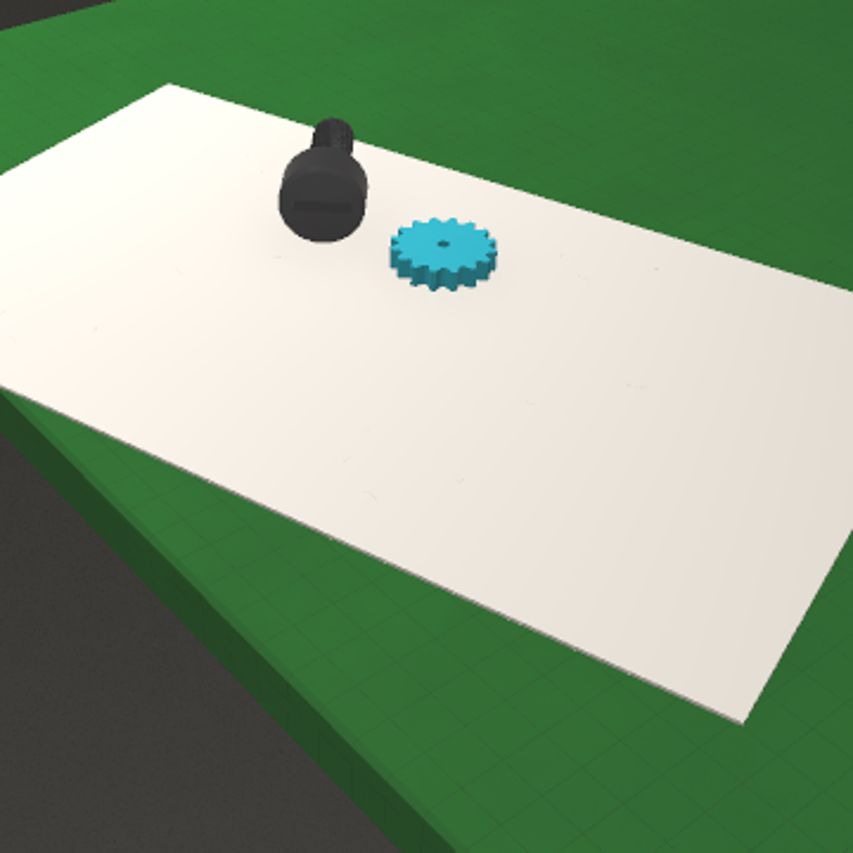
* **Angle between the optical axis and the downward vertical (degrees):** 52
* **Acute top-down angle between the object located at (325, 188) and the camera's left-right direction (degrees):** 88
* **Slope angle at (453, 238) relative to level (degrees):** 1
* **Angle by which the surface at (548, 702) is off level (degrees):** 0
